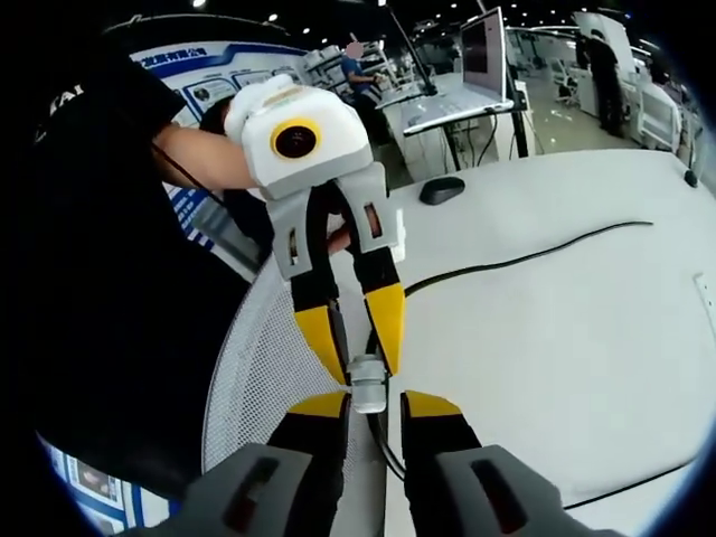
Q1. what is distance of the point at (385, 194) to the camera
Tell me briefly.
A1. 12.9 centimetres.

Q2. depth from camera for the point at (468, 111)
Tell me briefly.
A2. About 37.3 centimetres.

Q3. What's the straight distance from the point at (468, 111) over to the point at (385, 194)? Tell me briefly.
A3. About 43.9 centimetres apart.

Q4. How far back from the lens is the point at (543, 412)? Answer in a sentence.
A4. I'd say 16.6 centimetres.

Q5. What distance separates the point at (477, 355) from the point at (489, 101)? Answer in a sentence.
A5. I get 51.5 centimetres.

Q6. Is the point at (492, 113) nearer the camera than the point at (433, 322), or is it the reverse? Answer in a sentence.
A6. The point at (433, 322) is closest.

